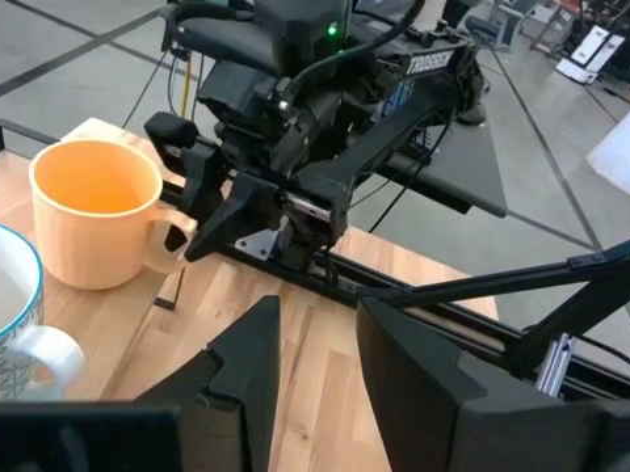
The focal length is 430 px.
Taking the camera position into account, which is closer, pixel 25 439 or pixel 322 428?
pixel 25 439

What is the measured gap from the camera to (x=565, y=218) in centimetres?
306.5

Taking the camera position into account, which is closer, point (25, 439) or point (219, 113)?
point (25, 439)

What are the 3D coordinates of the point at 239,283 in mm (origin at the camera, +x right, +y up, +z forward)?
(-103, -65, 570)

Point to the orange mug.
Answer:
[97, 209]

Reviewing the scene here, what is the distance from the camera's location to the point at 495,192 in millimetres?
904

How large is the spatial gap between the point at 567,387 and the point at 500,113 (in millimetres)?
4136

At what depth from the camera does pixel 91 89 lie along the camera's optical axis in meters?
2.25

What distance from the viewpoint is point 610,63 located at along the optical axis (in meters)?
5.50

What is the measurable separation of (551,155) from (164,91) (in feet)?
10.81

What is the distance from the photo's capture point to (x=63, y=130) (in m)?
1.93

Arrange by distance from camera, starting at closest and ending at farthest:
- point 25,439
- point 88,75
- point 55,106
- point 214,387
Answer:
point 25,439 → point 214,387 → point 55,106 → point 88,75

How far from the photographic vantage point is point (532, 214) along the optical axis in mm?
2937

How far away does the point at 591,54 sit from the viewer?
5.48 m

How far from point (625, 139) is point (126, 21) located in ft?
13.43

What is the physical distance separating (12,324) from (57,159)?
0.506 feet

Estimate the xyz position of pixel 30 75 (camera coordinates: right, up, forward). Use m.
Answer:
(-1.517, 0.860, 2.145)

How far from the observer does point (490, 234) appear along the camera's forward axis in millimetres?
2556
